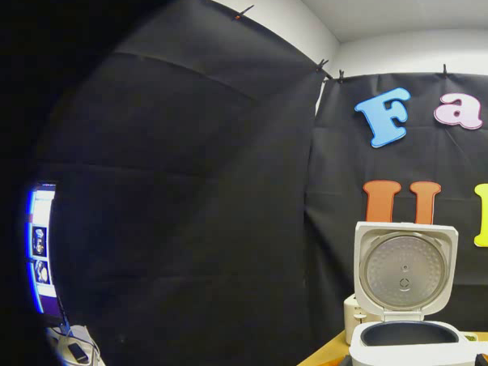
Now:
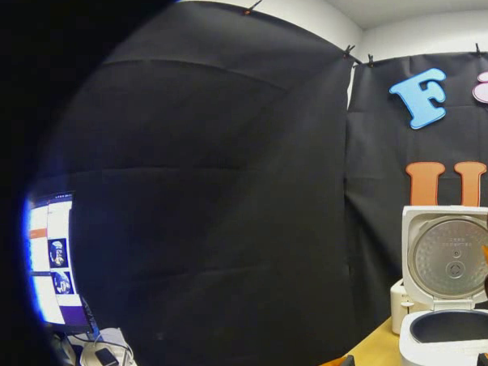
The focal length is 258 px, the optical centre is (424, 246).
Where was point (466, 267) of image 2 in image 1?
[415, 281]
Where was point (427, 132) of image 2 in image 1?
[387, 151]
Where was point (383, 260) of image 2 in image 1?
[336, 274]
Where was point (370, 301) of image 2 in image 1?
[324, 314]
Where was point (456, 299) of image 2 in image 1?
[405, 310]
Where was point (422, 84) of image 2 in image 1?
[387, 103]
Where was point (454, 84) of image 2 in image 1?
[417, 104]
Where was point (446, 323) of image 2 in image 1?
[396, 333]
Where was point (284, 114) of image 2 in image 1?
[253, 125]
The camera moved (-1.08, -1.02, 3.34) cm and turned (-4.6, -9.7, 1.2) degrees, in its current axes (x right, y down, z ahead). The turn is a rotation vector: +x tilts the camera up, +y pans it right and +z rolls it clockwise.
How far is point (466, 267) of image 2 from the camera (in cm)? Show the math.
Same point in image 1: (415, 281)
Lens distortion: too large to triangulate
Depth ≈ 52.6 cm
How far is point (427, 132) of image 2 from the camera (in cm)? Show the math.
Same point in image 1: (387, 151)
Lens distortion: too large to triangulate
Depth ≈ 92.6 cm
